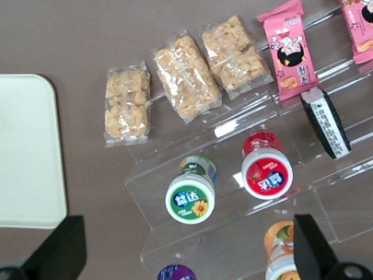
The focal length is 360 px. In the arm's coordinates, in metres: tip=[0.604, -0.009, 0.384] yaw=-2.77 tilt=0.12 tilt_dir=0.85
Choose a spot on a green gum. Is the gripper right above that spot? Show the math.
Green gum: at (191, 193)
Where the gripper would land: (234, 90)
Error right in the image ≈ -0.043 m
Error up in the image ≈ -0.096 m
Image right, in the arm's axes = (cos(yaw), sin(yaw)) = (cos(-2.77), sin(-2.77)) = (-0.932, -0.363)
Image up, in the arm's axes = (-sin(yaw), cos(yaw)) = (0.363, -0.932)
Move = error right * image right + error up * image up = -0.043 * (-0.932, -0.363) + (-0.096) * (0.363, -0.932) = (0.005, 0.105) m
Target = tip + move = (0.604, -0.009) + (0.005, 0.105) = (0.609, 0.096) m
Length of the move = sqrt(0.005^2 + 0.105^2) = 0.105 m
Lined up (within 0.02 m)? 0.105 >= 0.02, so no
